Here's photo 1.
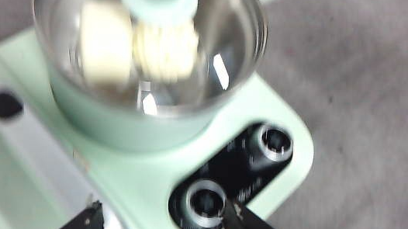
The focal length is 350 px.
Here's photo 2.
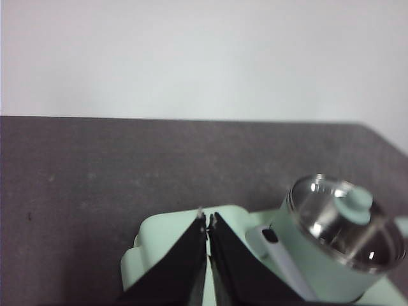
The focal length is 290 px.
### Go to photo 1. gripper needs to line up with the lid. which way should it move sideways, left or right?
Left

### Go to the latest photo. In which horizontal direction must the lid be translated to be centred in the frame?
Left

